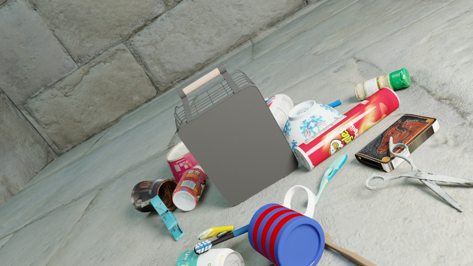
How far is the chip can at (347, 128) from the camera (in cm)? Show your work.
Edge pixels: (299, 161), (396, 93)
Physical size across the line of sight ≈ 22.6 cm
Apparent size = √((396 − 299)² + (161 − 93)²) = 118 px
Focal length ≈ 340 px
Depth = focal length × physical size / apparent size = 340 × 22.6 / 118 = 65.1 cm
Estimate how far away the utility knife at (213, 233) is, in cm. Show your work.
Edge pixels: (198, 234), (232, 231)
Physical size across the line of sight ≈ 5.4 cm
Apparent size = √((232 − 198)² + (234 − 231)²) = 34 px
Depth = focal length × physical size / apparent size = 340 × 5.4 / 34 = 54.0 cm
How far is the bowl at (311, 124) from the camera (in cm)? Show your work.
Edge pixels: (287, 140), (332, 106)
Physical size across the line of sight ≈ 12.3 cm
Apparent size = √((332 − 287)² + (140 − 106)²) = 56 px
Depth = focal length × physical size / apparent size = 340 × 12.3 / 56 = 74.7 cm
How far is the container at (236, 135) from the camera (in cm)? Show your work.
Edge pixels: (197, 79), (265, 188)
Physical size across the line of sight ≈ 25.6 cm
Apparent size = √((265 − 197)² + (188 − 79)²) = 128 px
Depth = focal length × physical size / apparent size = 340 × 25.6 / 128 = 68.0 cm
